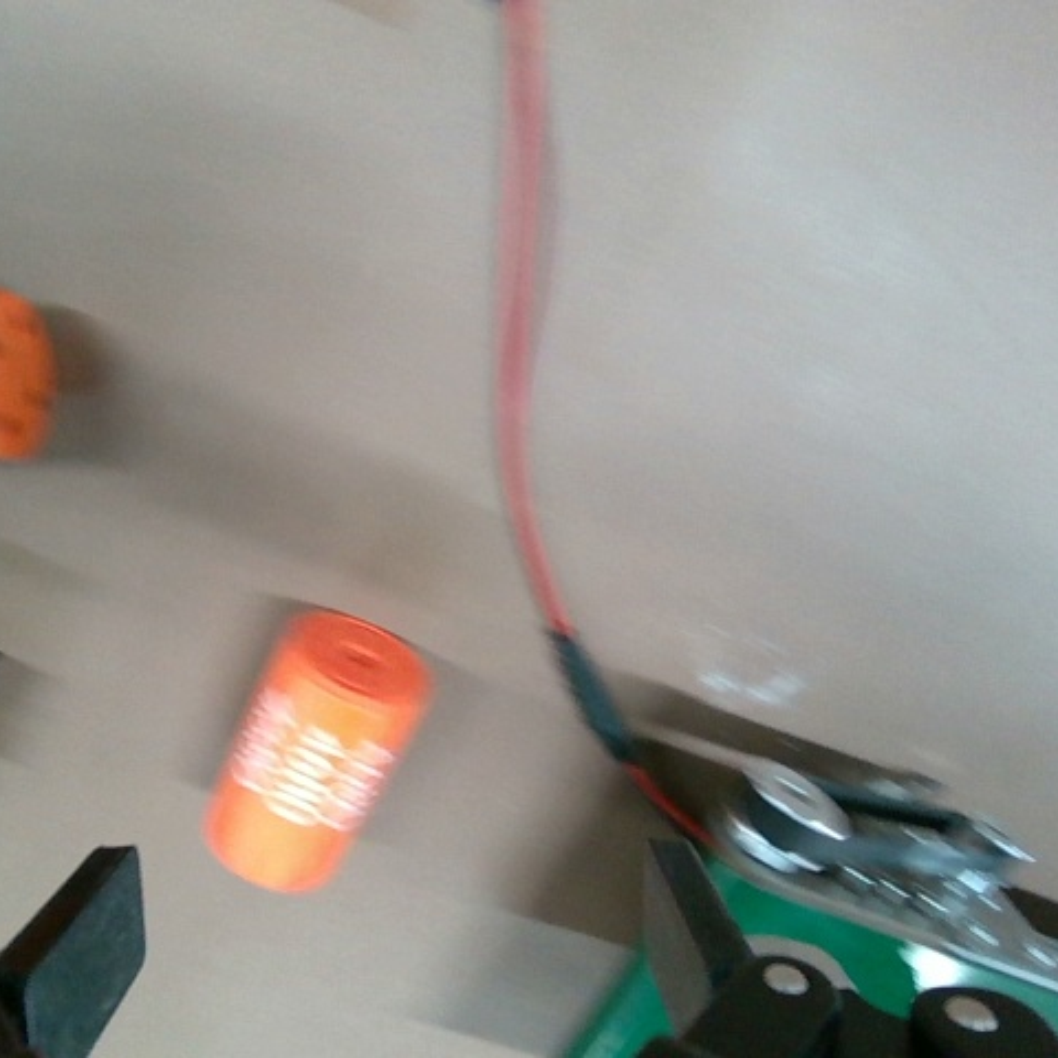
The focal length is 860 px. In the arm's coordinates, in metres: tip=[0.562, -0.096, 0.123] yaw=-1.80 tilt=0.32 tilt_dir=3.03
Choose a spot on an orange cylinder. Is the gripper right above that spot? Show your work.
Orange cylinder: pixel (344, 688)
Where the gripper would land: (403, 573)
Offset right in the image ≈ -0.017 m
Offset up in the image ≈ -0.017 m
Image right, in the arm's axes = (cos(yaw), sin(yaw)) = (cos(-1.80), sin(-1.80)) = (-0.227, -0.974)
Image up, in the arm's axes = (-sin(yaw), cos(yaw)) = (0.974, -0.227)
Move = offset right · image right + offset up · image up = -0.017 · (-0.227, -0.974) + (-0.017) · (0.974, -0.227) = (-0.013, 0.020) m
New position = tip + move = (0.562, -0.096) + (-0.013, 0.020) = (0.549, -0.076) m
Length of the move = √((-0.013)² + 0.020²) = 0.024 m
Lined up (within 0.02 m)? 0.024 ≥ 0.02, so no
